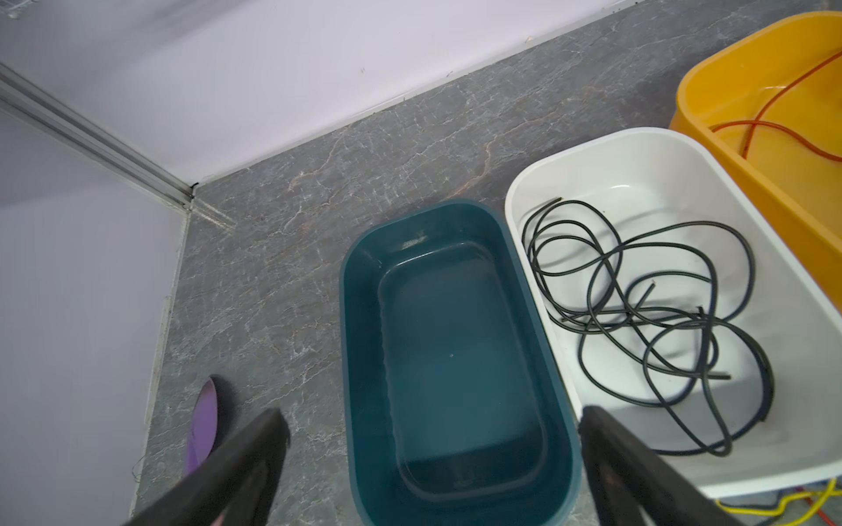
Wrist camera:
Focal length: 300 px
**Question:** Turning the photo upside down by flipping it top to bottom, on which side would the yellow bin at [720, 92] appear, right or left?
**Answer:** right

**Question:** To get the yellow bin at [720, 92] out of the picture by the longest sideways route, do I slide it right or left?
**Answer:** left

